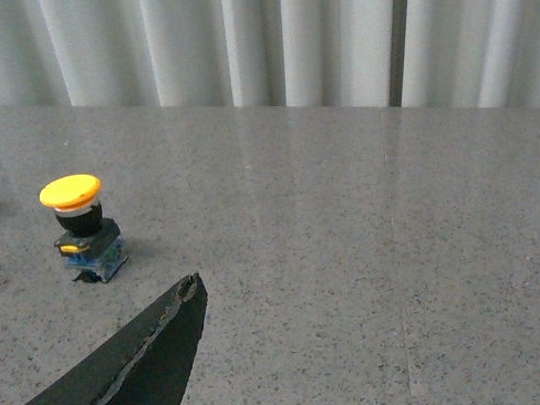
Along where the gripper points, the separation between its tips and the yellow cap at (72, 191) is 7 in.
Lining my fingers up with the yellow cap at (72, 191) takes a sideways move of 7 in to the left.
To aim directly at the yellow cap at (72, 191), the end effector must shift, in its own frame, down.
